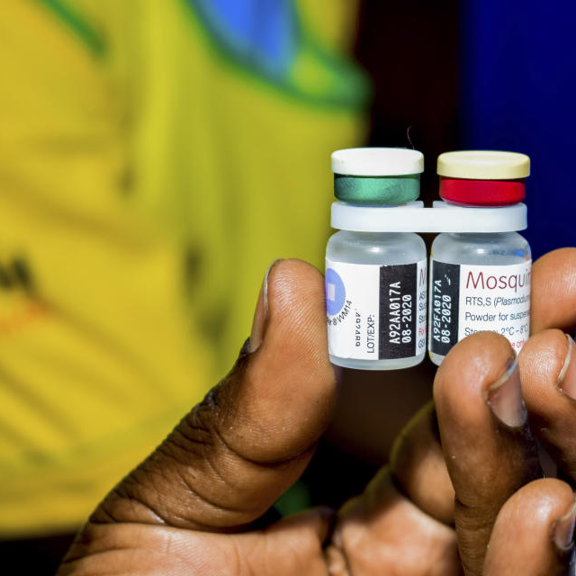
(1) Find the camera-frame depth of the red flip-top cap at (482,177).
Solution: 18.5 centimetres.
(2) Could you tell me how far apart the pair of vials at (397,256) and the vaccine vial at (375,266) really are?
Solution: 0.5 centimetres.
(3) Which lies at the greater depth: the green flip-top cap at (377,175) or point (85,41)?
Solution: Point (85,41).
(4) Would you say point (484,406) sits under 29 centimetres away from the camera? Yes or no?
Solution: Yes.
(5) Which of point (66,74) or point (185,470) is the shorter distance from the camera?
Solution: Point (185,470).
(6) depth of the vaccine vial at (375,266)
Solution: 18.1 centimetres.
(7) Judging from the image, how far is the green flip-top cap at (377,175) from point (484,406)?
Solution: 4.4 centimetres.
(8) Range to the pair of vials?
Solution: 18.5 centimetres.
